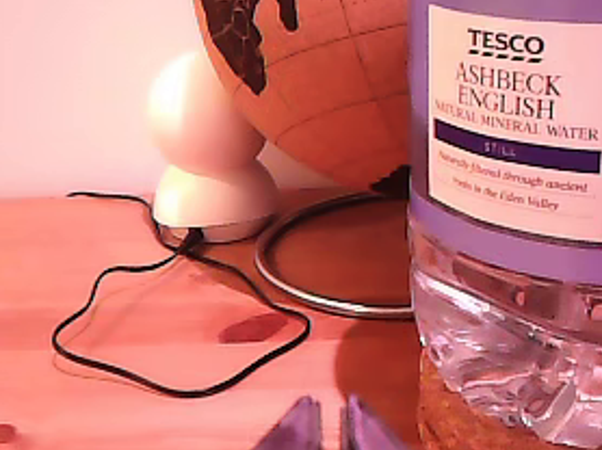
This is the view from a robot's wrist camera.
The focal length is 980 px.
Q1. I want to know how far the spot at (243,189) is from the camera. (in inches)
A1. 25.3 in

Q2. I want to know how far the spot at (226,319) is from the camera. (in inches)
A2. 22.5 in

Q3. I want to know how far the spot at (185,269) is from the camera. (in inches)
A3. 25.0 in

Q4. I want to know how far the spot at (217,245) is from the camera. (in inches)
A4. 26.3 in

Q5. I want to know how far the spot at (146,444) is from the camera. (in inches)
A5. 17.9 in

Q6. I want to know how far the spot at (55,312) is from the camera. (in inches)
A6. 22.9 in

